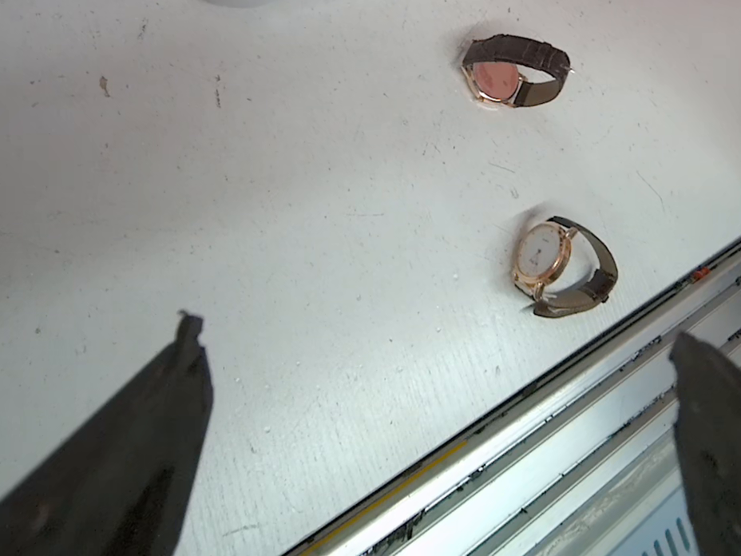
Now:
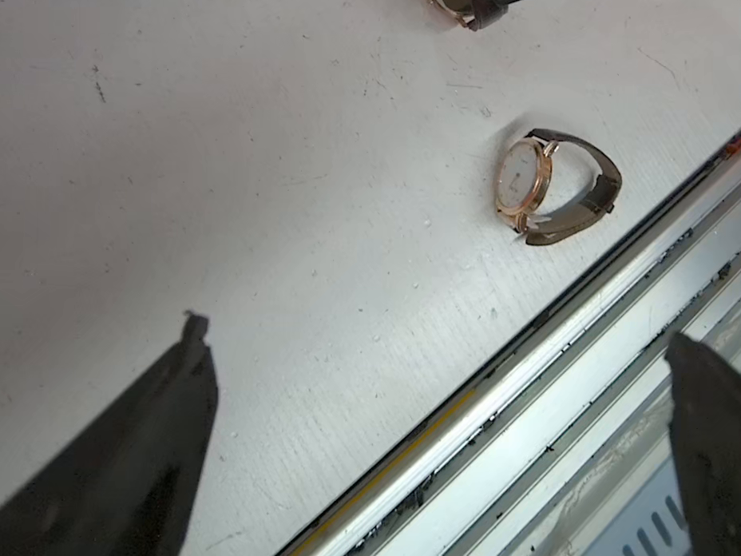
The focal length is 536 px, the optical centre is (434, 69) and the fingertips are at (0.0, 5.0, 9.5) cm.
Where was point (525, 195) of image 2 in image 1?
[545, 269]
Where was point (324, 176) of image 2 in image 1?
[381, 215]
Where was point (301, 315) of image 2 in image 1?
[341, 333]
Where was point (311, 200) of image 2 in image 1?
[367, 233]
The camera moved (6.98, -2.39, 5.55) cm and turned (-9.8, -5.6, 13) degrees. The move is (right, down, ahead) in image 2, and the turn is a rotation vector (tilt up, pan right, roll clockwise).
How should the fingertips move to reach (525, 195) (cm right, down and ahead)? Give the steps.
Same point in image 1: (545, 269)
Lens distortion: small
Without the rotation = (545, 269) rotated by (9.8, 5.6, -13) degrees = (626, 140)
Parallax in x = 626 - 525 = 101 px
Pixels from centre = 626 - 434 = 192 px
Depth = (focal length * move right - pixels from centre * move ahead) / parallax = (536 * 6.98 - 192 * 5.55) / 101 = (3741.28 - 1065.6) / 101 = 2675.68 / 101 = 26.5 cm
Right of the camera ~ 4.5 cm
Down from the camera ~ 5.8 cm
From the fingertips = (right, down, depth) - fingertips = (4.5, 5.8, 26.5) - (0.0, 5.0, 9.5) = (4.5, 0.8, 17.0) cm
Is that point where the fingertips would close? no
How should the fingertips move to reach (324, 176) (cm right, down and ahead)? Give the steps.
Same point in image 1: (381, 215)
Lens distortion: small
Without the rotation = (381, 215) rotated by (9.8, 5.6, -13) degrees = (457, 122)
Parallax in x = 457 - 324 = 133 px
Pixels from centre = 457 - 434 = 23 px
Depth = (focal length * move right - pixels from centre * move ahead) / parallax = (536 * 6.98 - 23 * 5.55) / 133 = (3741.28 - 127.65) / 133 = 3613.63 / 133 = 27.2 cm
Right of the camera ~ -5.5 cm
Down from the camera ~ 5.1 cm
From the fingertips = (right, down, depth) - fingertips = (-5.5, 5.1, 27.2) - (0.0, 5.0, 9.5) = (-5.5, 0.1, 17.7) cm
Is that point where the fingertips would close? no
